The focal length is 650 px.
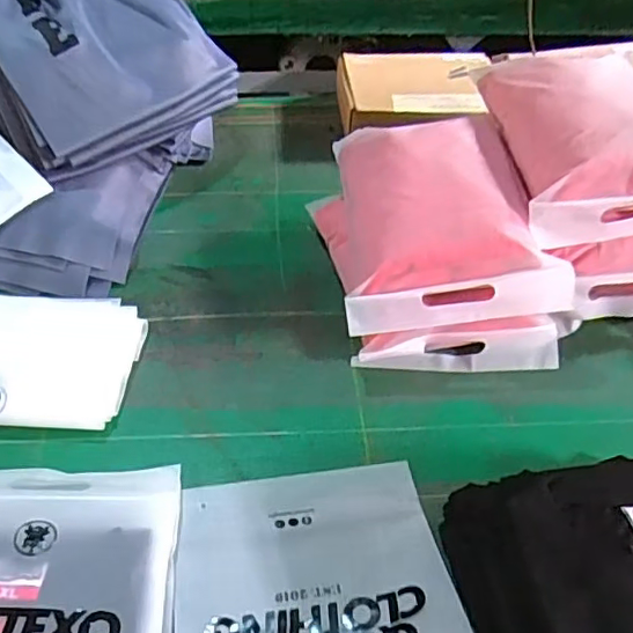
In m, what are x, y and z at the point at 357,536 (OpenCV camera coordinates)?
(0.039, 0.215, 0.628)

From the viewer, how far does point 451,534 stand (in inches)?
24.42

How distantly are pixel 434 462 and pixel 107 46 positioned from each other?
706 millimetres

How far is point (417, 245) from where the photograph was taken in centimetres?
74.7

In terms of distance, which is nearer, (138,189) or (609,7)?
(138,189)

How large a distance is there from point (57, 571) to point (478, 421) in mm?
479

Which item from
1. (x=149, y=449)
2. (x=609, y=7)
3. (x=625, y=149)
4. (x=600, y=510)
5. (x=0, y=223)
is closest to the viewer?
(x=600, y=510)

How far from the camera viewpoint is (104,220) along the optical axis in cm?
89.6

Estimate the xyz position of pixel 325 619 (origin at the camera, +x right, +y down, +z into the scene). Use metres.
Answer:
(0.008, 0.271, 0.566)

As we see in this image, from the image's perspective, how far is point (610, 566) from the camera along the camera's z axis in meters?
0.483

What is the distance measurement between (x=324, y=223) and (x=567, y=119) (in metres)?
0.329

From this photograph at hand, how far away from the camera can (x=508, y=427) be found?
0.733 metres

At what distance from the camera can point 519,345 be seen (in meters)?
0.814

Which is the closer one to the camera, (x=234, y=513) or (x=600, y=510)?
(x=600, y=510)

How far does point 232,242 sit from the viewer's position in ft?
3.208

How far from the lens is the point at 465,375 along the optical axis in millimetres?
818

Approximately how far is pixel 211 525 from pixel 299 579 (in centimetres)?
9.9

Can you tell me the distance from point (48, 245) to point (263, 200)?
34.8cm

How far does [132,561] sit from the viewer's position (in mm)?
565

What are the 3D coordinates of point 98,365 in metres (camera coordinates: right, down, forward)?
(-0.255, 0.057, 0.750)

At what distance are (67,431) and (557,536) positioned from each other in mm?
504

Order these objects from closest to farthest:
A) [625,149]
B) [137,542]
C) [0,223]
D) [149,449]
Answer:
[137,542] → [149,449] → [625,149] → [0,223]
